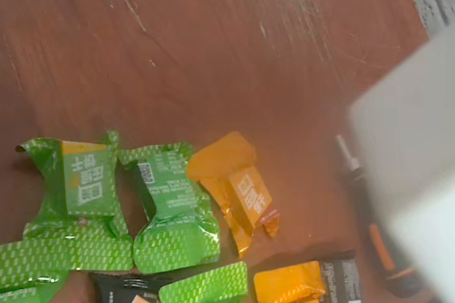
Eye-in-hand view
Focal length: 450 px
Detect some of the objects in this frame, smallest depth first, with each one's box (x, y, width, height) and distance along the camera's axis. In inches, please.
green snack packet: [18, 131, 114, 141]; 10.2 in
green snack packet: [118, 142, 102, 132]; 11.8 in
orange snack packet: [186, 132, 93, 125]; 13.3 in

